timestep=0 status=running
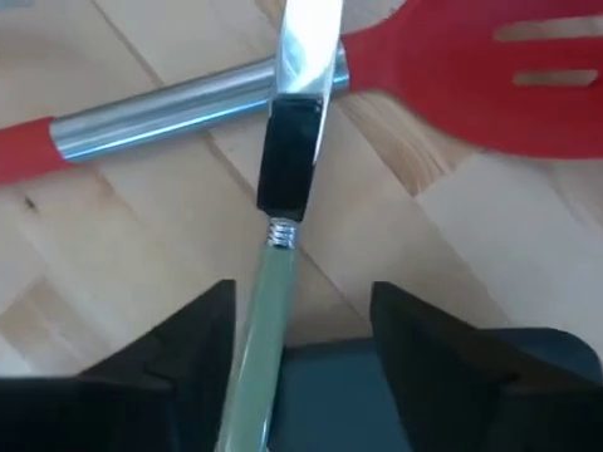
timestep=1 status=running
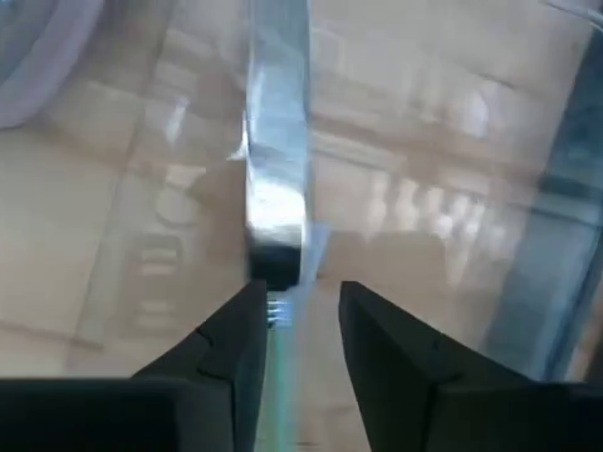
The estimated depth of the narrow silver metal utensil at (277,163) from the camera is 11.2 centimetres.
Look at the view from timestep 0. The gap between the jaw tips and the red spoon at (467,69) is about 9.0 centimetres.
